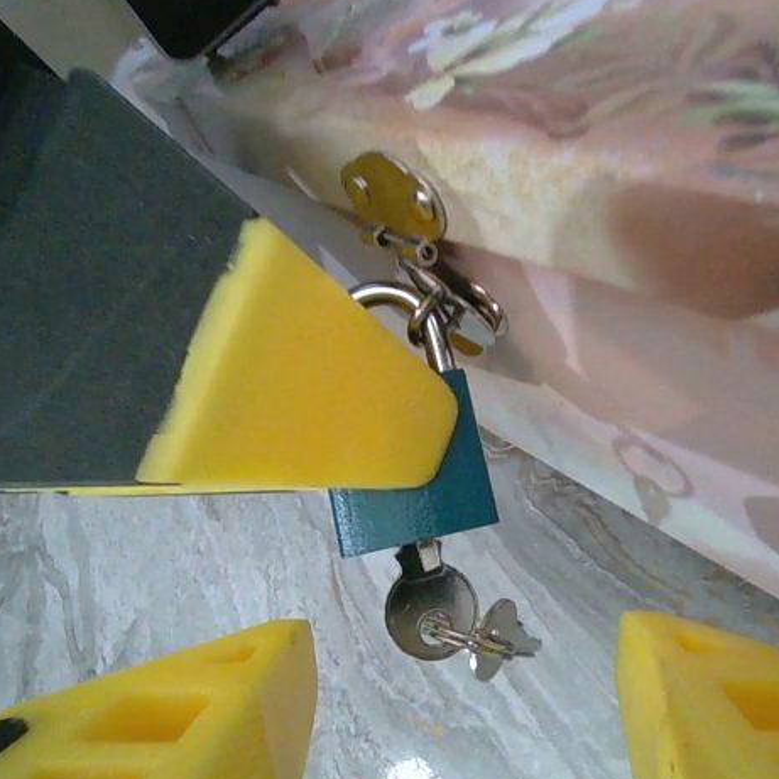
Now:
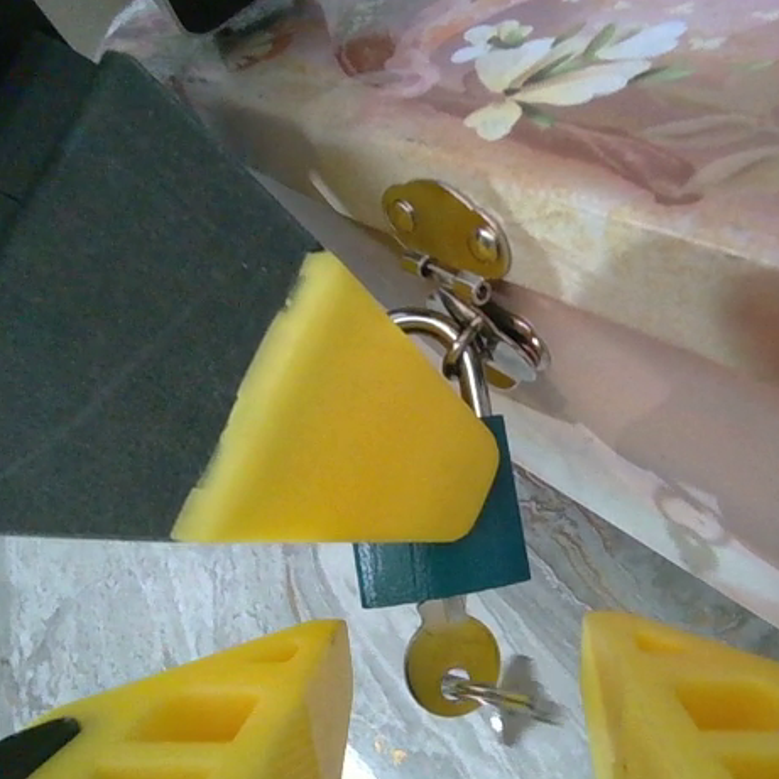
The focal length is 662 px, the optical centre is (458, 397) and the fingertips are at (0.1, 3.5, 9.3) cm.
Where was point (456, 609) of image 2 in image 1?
[432, 556]
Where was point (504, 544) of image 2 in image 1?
[471, 489]
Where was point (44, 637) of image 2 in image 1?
[124, 647]
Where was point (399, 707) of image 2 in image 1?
[438, 685]
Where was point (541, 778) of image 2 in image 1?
[573, 743]
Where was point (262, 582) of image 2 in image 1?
[310, 578]
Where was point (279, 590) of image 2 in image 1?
[325, 584]
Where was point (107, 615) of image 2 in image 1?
[176, 622]
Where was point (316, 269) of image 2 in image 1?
[253, 234]
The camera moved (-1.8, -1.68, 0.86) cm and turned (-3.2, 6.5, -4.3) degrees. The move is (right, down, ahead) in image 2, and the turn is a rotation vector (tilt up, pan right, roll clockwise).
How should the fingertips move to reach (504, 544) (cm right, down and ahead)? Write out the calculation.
Same point in image 1: (471, 489)
Lens distortion: small
Corrected for the turn = (471, 489) rotated by (3.2, -6.5, 4.3) degrees = (390, 450)
Parallax in x = 390 - 504 = -114 px
Pixels from centre = 390 - 458 = -68 px
Depth = (focal length * move right - pixels from centre * move ahead) / parallax = (662 * (-1.8) - (-68) * 0.86) / (-114) = (-1191.6 - (-58.48)) / (-114) = -1133.12 / (-114) = 9.9 cm
Right of the camera = (x - centre x) * depth / focal length = (504 - 458) * 9.9 / 662 = 0.7 cm
Down from the camera = (y - centre y) * depth / focal length = (544 - 397) * 9.9 / 662 = 2.2 cm
From the fingertips = (right, down, depth) - fingertips = (0.7, 2.2, 9.9) - (0.1, 3.5, 9.3) = (0.6, -1.3, 0.6) cm
Between the fingers? maybe
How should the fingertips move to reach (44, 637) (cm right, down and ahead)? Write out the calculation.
Same point in image 1: (124, 647)
Lens distortion: small
Corrected for the turn = (124, 647) rotated by (3.2, -6.5, 4.3) degrees = (13, 591)
Parallax in y = 591 - 637 = -46 px
Pixels from centre = 591 - 397 = 194 px
Depth = (focal length * move down - pixels from centre * move ahead) / parallax = (662 * (-1.68) - 194 * 0.86) / (-46) = (-1112.16 - 166.84) / (-46) = -1279 / (-46) = 27.8 cm
Right of the camera ≈ -17.6 cm
Down from the camera ≈ 10.2 cm
From the fingertips = (right, down, depth) - fingertips = (-17.6, 10.2, 27.8) - (0.1, 3.5, 9.3) = (-17.7, 6.7, 18.5) cm
Between the fingers? no
